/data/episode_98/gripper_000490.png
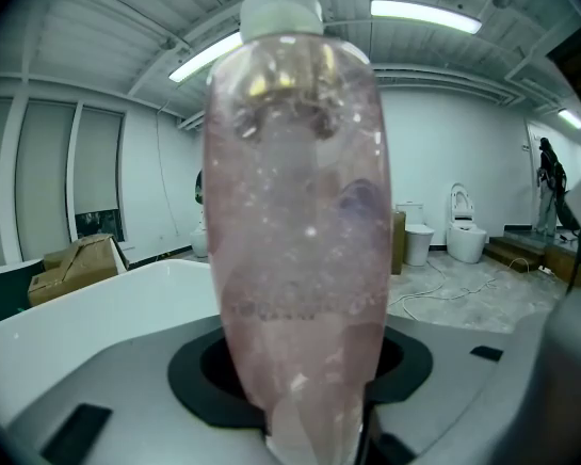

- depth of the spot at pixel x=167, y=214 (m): 2.53
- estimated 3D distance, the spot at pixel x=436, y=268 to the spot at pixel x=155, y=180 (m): 4.22
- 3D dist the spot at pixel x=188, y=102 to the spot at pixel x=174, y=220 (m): 2.22
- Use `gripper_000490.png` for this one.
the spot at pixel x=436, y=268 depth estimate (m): 1.36
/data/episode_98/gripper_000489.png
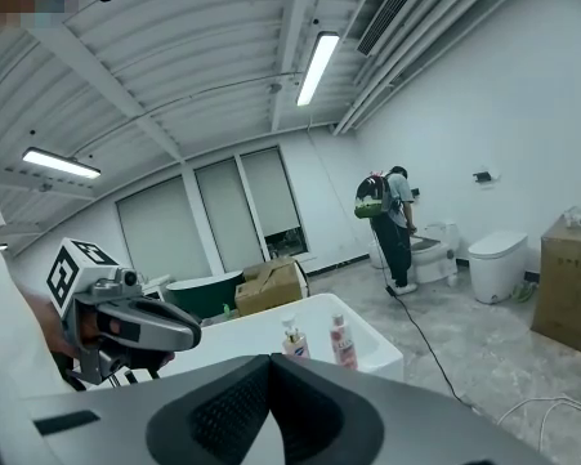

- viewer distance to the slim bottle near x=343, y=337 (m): 0.48
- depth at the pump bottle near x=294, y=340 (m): 0.46
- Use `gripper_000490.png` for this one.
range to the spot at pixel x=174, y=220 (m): 2.64
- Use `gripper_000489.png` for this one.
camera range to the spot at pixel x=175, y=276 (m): 3.19
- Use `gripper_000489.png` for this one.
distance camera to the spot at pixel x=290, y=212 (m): 3.60
